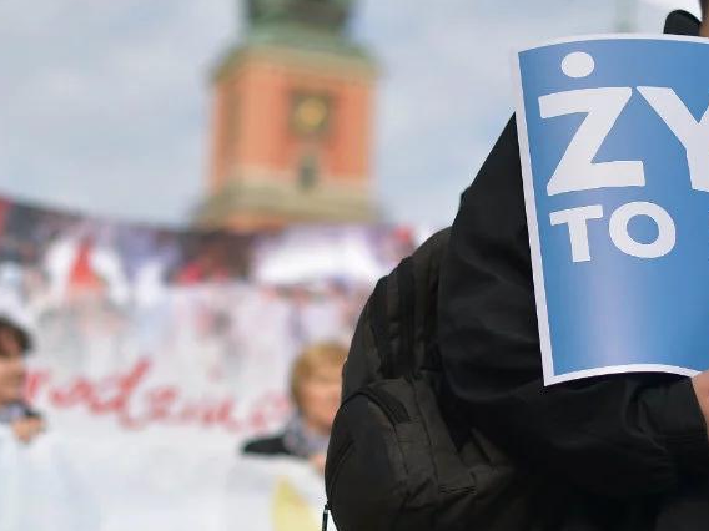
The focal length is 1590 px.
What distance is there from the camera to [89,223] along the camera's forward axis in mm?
10915

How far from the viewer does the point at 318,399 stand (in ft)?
23.8

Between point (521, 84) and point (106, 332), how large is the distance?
30.1 feet

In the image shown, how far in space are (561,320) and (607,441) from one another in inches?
6.6

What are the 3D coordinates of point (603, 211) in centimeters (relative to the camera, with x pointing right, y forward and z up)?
(32, 206, 7)

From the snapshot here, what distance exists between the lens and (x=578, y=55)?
86.1 inches

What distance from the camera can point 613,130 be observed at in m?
2.12

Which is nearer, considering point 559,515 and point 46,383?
point 559,515

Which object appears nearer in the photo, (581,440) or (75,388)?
(581,440)

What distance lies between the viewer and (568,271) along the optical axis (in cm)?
203

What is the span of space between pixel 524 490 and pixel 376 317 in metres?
0.35

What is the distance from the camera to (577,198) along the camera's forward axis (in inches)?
81.5

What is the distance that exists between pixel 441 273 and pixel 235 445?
4664 mm

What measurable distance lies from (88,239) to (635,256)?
9168mm

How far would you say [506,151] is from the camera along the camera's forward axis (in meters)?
2.20

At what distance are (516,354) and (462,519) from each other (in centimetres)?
22

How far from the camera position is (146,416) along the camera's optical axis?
10766 mm

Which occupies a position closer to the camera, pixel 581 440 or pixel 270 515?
pixel 581 440

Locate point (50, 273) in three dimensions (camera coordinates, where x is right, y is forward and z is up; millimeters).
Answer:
(-2070, 10768, -55)

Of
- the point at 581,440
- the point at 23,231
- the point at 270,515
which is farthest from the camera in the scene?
the point at 23,231

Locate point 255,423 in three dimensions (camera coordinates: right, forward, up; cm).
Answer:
(-72, 1142, -114)

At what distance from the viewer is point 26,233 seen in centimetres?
1063

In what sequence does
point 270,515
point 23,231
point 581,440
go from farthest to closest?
1. point 23,231
2. point 270,515
3. point 581,440
